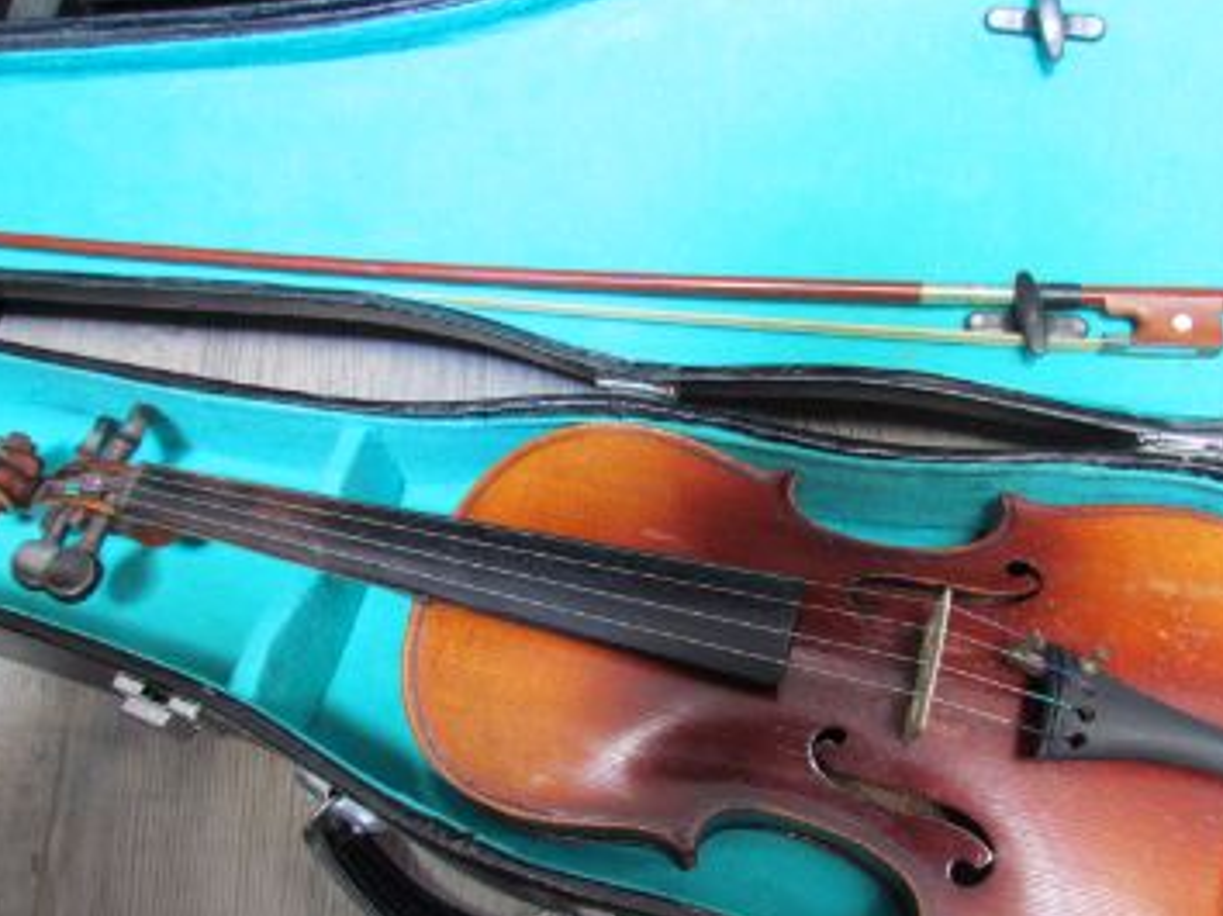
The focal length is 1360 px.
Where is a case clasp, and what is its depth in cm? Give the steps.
Location: (1048, 22)
Edge pixels: (986, 15), (1103, 32)
Span in the image = sqrt((1103 - 986)^2 + (32 - 15)^2) = 118 px
Real span ≈ 5.5 cm
Distance = focal length * real span / span in the image = 1360 * 5.5 / 118 = 63.4 cm
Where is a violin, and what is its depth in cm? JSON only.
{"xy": [868, 706], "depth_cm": 54.0}
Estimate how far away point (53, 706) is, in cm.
69.1
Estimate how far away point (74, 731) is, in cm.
68.7
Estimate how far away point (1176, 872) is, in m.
0.51
